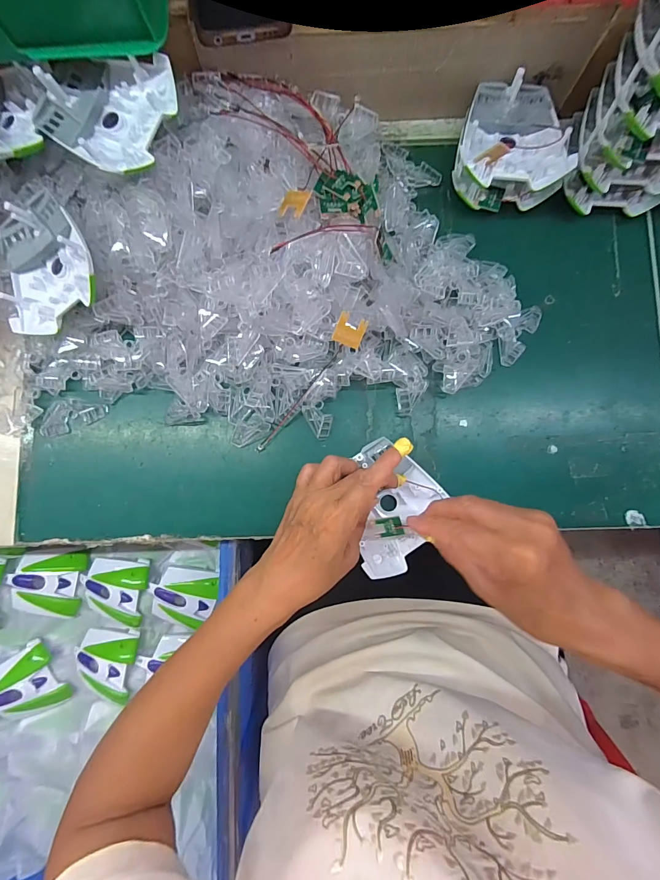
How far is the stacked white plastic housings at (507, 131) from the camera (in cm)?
35.7
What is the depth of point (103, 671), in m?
0.490
